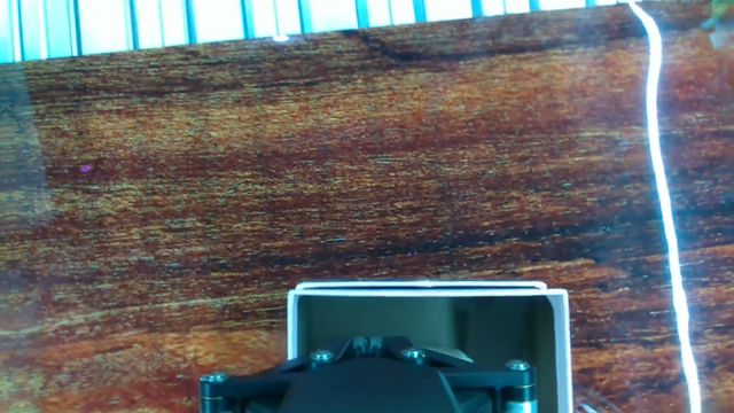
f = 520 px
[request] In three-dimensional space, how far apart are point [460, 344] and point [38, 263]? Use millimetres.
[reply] 286 mm.
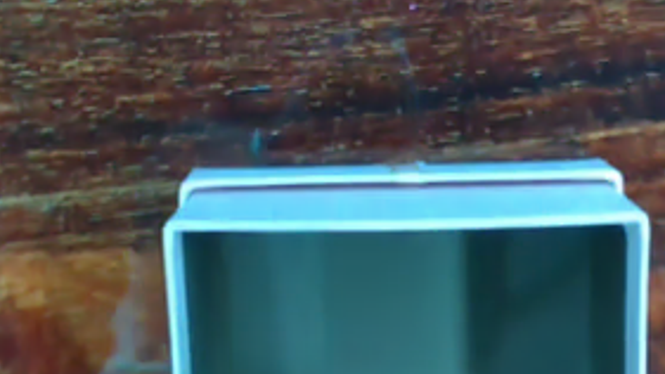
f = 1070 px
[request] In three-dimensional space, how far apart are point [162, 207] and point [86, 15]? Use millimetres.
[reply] 76 mm.
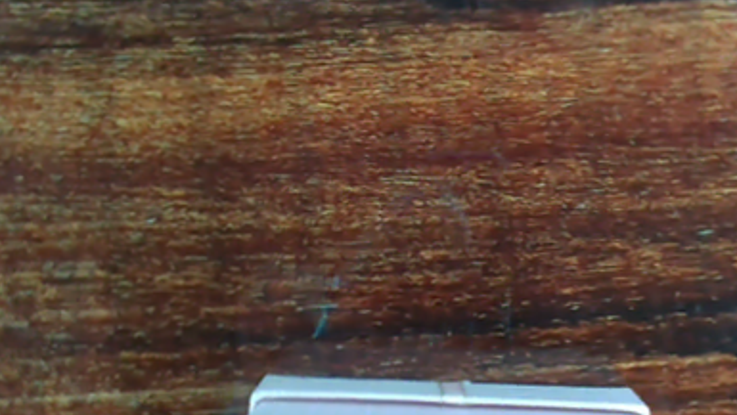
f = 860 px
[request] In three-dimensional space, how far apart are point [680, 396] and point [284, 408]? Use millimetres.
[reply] 165 mm.
